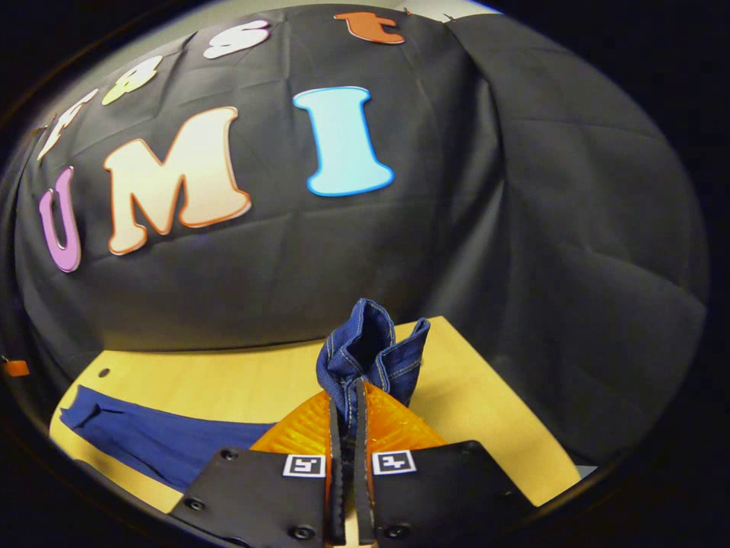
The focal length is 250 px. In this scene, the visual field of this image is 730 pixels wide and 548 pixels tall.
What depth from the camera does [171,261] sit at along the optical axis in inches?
14.96

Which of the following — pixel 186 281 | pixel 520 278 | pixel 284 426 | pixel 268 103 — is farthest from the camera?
pixel 520 278

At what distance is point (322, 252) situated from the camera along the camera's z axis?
44.3 cm

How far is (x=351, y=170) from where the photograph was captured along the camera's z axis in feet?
1.313

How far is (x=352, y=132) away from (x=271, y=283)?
14.28 inches

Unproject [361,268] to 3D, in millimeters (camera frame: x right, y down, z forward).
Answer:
(-6, -12, 464)

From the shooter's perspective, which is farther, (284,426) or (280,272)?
(280,272)

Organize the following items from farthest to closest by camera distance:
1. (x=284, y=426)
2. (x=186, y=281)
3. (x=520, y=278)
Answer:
(x=520, y=278) > (x=186, y=281) > (x=284, y=426)

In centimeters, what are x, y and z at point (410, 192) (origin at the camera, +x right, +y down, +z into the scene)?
(9.0, -17.9, 44.1)

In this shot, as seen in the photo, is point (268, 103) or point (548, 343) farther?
point (548, 343)

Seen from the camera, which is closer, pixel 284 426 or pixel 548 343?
pixel 284 426

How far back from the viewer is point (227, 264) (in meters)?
0.419

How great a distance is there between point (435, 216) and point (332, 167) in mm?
233

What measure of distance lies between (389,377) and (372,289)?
34.7cm

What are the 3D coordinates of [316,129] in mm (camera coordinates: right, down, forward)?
(-82, -300, 358)

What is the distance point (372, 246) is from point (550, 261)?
426 mm

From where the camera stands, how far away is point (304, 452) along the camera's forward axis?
0.063 m

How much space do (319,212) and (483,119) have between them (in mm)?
477

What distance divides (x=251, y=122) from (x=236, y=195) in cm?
16.9

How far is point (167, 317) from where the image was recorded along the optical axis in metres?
0.416

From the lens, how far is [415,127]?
0.393m

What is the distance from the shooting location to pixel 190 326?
429mm

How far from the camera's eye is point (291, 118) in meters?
0.342
